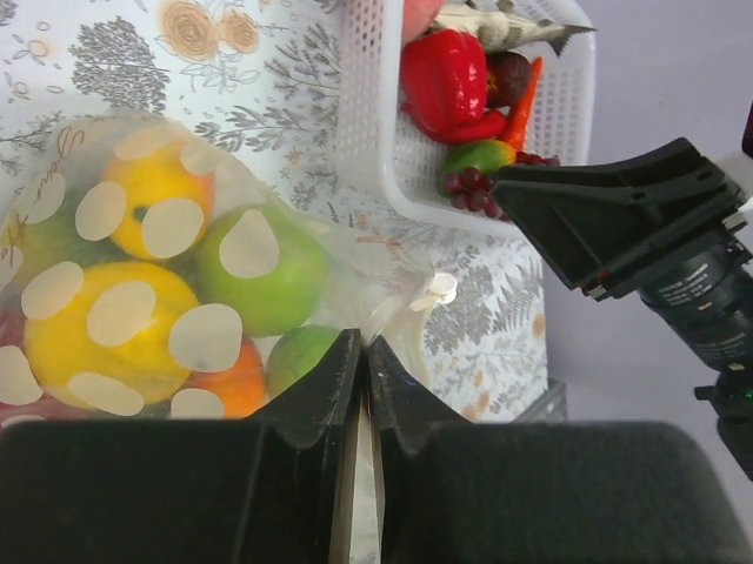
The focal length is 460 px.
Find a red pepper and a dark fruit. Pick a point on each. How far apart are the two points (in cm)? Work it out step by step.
Red pepper: pixel (442, 65), depth ≈ 42.0 cm
Dark fruit: pixel (508, 69), depth ≈ 50.1 cm
Gap in the image plane ≈ 9.2 cm
Depth gap = 50.1 - 42.0 = 8.1 cm
Straight-line distance = √(gap in the image plane² + depth gap²) = √(9.2² + 8.1²) = 12.3 cm
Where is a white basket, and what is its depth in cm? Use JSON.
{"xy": [385, 159], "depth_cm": 32.5}
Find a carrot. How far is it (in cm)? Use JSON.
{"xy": [513, 135], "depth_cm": 54.8}
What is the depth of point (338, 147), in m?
0.41
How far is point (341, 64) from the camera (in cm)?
41.0
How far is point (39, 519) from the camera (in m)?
0.03
